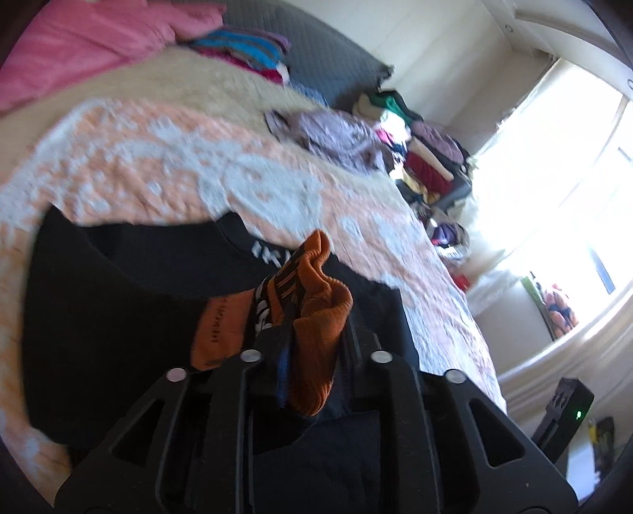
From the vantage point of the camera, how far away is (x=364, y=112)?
63.48 inches

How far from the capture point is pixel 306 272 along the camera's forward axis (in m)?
0.120

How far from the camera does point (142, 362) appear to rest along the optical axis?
0.122 metres

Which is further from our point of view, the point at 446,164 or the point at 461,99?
the point at 461,99

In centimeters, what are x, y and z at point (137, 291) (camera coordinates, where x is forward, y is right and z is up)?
(14.8, -13.7, -3.0)

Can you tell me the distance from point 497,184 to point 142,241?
216.3 cm

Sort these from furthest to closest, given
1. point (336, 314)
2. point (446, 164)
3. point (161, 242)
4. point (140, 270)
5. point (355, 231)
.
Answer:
1. point (446, 164)
2. point (355, 231)
3. point (161, 242)
4. point (140, 270)
5. point (336, 314)

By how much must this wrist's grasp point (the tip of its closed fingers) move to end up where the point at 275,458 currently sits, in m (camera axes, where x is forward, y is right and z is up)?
(0.001, -0.030, -0.120)

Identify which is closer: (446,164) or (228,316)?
(228,316)

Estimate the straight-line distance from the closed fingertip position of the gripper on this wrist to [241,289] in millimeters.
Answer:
118

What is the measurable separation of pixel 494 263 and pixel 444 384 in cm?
183.0

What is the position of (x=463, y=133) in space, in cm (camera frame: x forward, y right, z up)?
(187.2, 145.7, 117.2)

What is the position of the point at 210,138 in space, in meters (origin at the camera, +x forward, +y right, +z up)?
(0.385, -0.195, 0.209)

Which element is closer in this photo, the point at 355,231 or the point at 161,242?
the point at 161,242

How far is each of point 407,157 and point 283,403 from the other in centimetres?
182.4

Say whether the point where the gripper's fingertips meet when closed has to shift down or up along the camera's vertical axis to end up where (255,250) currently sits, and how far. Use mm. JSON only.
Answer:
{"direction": "up", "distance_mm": 37}

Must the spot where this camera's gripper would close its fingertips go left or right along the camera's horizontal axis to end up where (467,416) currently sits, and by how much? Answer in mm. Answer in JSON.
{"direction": "right", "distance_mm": 42}

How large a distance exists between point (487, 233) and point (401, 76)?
1.613 m

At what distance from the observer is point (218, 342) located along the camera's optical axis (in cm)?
14.3

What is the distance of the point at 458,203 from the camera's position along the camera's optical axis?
5.803 ft

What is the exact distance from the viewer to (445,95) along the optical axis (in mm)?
1909

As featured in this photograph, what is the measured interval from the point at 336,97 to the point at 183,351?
201.7 cm

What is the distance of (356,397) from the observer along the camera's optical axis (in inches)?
2.56

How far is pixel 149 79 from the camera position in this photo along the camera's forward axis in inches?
17.26

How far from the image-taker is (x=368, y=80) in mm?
1594

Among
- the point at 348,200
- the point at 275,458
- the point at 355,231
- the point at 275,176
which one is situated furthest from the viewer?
the point at 348,200

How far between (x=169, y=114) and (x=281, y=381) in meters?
0.453
